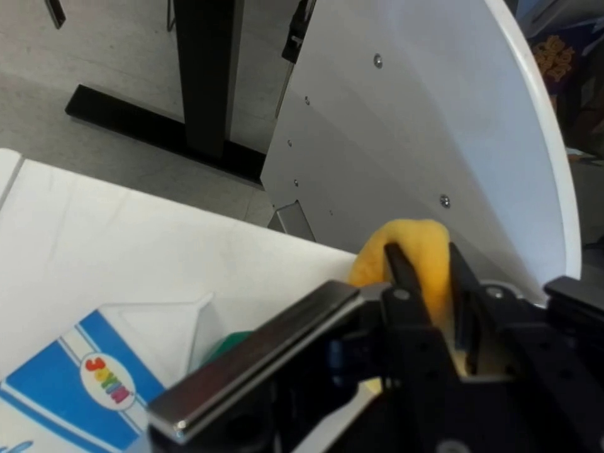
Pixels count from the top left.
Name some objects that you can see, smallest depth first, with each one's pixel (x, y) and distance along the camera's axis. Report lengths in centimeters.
- white curved panel: [391, 109]; 31.2 cm
- black metal table leg: [208, 33]; 58.9 cm

